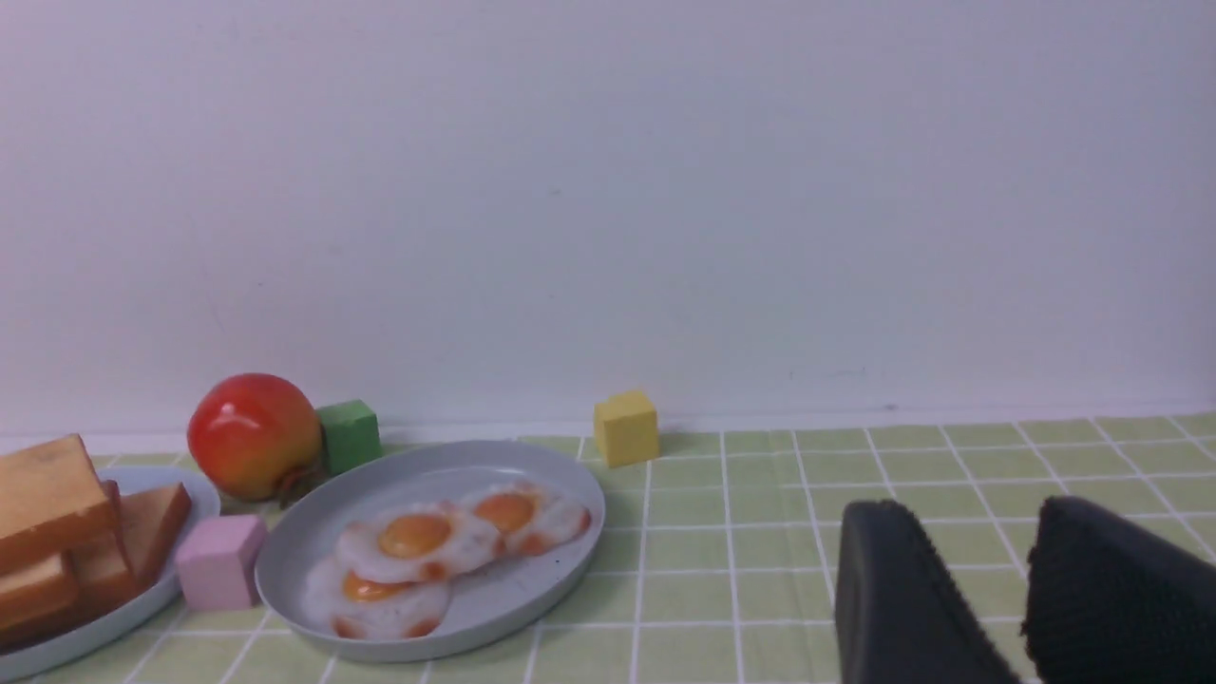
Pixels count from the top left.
Question: Which one is less deep in the scene, the yellow block at column 627, row 416 or the grey plate at column 513, row 590?
[A] the yellow block [B] the grey plate
Answer: B

Question: Let me check the distance from the grey plate at column 513, row 590 to the egg at column 373, row 611.
[A] 69 millimeters [B] 19 millimeters [C] 36 millimeters
Answer: A

Question: Please report the distance between the lens and the egg at column 373, row 611.
[A] 912 millimeters [B] 201 millimeters [C] 1943 millimeters [D] 428 millimeters
Answer: D

Question: Is the width of the yellow block at column 627, row 416 above 30 millimeters?
[A] No [B] Yes
Answer: B

